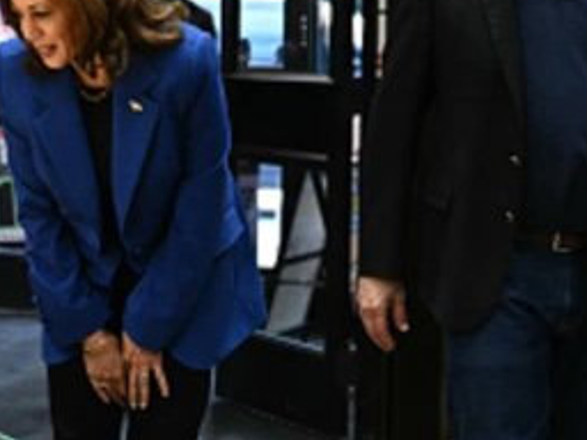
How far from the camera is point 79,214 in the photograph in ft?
14.2

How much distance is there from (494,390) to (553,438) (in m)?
0.24

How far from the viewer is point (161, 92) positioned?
428 centimetres

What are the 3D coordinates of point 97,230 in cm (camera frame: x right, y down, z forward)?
(-34, 2, 433)

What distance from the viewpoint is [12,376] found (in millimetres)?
8888

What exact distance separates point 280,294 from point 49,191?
395 cm

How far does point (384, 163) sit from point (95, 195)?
0.51 m

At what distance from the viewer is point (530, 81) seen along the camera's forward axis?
4245 mm

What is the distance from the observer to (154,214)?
4331 mm

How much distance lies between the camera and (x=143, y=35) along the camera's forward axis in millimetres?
4238

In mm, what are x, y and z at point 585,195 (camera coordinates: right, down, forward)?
(499, -41, 4245)

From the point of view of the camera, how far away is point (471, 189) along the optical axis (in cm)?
421

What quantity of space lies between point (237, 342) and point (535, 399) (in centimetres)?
54

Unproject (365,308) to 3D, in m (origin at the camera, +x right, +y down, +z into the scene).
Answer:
(0.13, 0.16, 4.35)

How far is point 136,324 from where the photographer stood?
430cm

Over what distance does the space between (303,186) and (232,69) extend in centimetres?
48

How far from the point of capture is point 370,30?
7.57 meters
